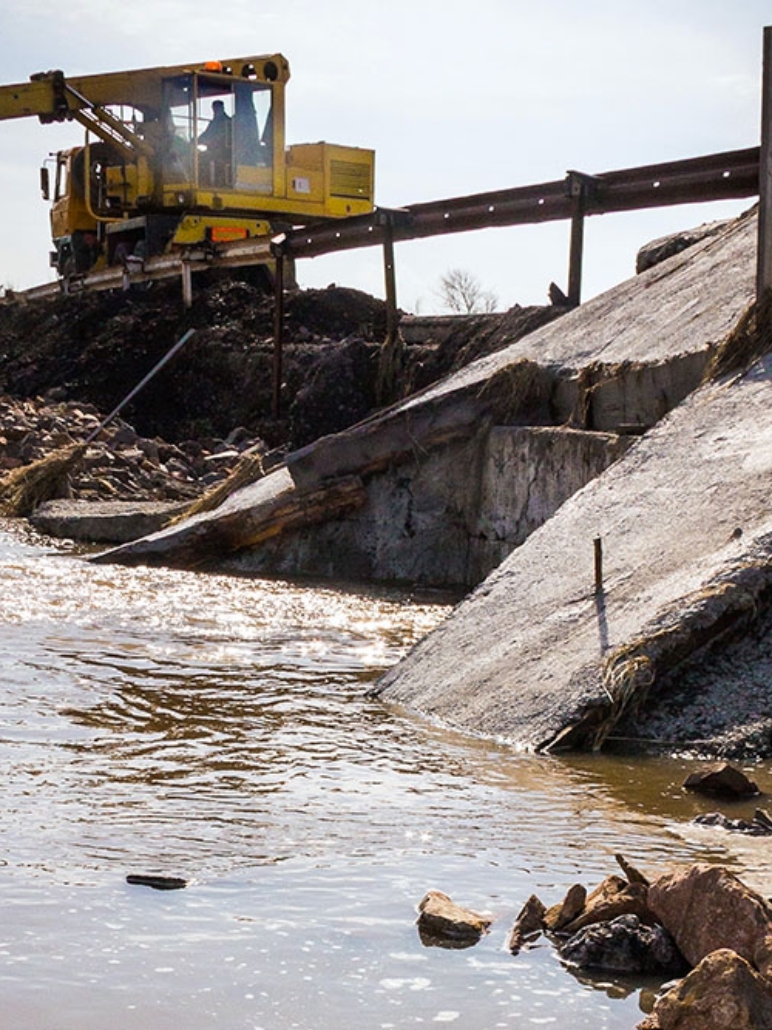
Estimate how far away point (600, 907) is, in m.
3.25
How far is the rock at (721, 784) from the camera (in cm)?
446.5
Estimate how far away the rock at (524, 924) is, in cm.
328.9
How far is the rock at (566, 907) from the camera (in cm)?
330.5
